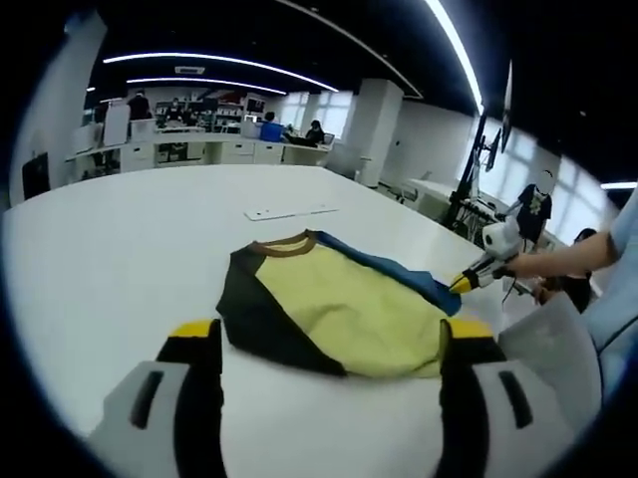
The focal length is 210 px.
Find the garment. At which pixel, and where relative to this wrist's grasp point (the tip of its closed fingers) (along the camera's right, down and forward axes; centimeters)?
[335, 311], offset (1.2, 4.4, 12.3)

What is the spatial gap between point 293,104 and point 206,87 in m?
2.935

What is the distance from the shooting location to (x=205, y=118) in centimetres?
434.8

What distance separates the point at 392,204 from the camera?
91.5 cm

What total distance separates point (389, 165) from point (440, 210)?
2.986 meters

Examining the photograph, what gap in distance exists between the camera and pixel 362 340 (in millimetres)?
223

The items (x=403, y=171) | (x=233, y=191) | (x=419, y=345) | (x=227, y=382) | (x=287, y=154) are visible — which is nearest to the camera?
(x=227, y=382)

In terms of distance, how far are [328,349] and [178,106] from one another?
647.9cm

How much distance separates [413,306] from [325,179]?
826mm

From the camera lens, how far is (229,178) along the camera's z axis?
28.21 inches

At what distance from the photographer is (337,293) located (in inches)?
11.39

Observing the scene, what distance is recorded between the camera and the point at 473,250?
0.670 metres

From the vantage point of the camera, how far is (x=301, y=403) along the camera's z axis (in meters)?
0.162

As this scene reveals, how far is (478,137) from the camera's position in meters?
0.799

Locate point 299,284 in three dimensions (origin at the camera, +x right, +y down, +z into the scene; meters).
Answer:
(-0.042, 0.074, 0.306)

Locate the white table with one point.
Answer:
[120,250]

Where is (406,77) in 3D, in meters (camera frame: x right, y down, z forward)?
(1.620, -3.268, 3.224)

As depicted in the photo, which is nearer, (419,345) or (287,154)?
(419,345)

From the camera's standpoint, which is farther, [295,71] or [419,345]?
[295,71]
